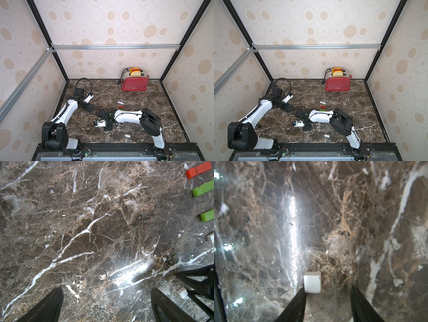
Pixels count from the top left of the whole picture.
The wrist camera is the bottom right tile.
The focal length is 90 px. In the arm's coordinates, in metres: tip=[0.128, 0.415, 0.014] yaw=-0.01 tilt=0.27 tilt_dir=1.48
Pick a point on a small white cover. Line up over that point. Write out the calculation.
Small white cover: at (312, 282)
Where the gripper would land: (329, 290)
Gap right in the picture ≈ -0.018 m
Gap up in the picture ≈ 0.011 m
Picture right, in the arm's axes = (cos(yaw), sin(yaw)) = (cos(-0.01), sin(-0.01)) = (1.000, -0.010)
Picture up, in the arm's axes = (-sin(yaw), cos(yaw)) = (0.010, 1.000)
Move = gap right × picture right + gap up × picture up = -0.018 × (1.000, -0.010) + 0.011 × (0.010, 1.000) = (-0.018, 0.011) m
Target = tip + move = (0.128, 0.415) + (-0.018, 0.011) = (0.110, 0.426) m
Length of the move = √((-0.018)² + 0.011²) = 0.021 m
Lined up already (within 0.02 m)? 0.021 ≥ 0.02, so no
